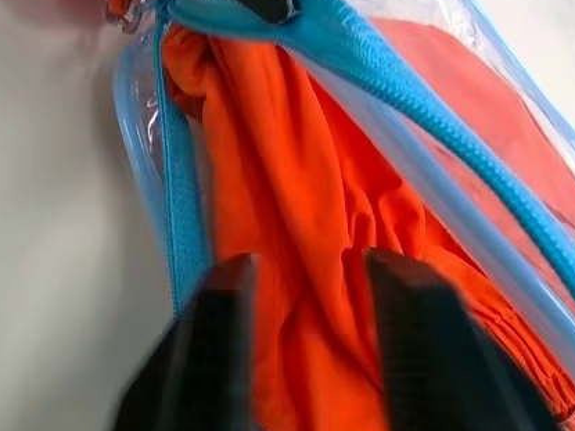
What is the true 3D distance from the spot at (295, 254) to the spot at (567, 251) in centimetres? Answer in JSON.
=> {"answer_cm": 6.6}
How far from the camera would you say the orange cloth at (323, 237) is in centimetres? Answer in JSON.
=> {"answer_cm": 12.9}
What's the depth of the spot at (567, 251) in this frame in centimetres? Answer in JSON.
=> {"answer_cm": 7.9}
What depth does the camera see the spot at (295, 254) at in centimetres? Answer in JSON.
=> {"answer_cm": 13.2}
closer one? the spot at (128, 248) / the spot at (67, 58)
Answer in JSON.
=> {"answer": "spot at (128, 248)"}
So is the spot at (502, 279) further from the camera than 20 centimetres, would you say? Answer in JSON.
=> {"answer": false}
Between the spot at (431, 33) and the orange cloth at (323, 237), what's the distance in centimetres? Answer in JSON.
=> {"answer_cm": 14.0}
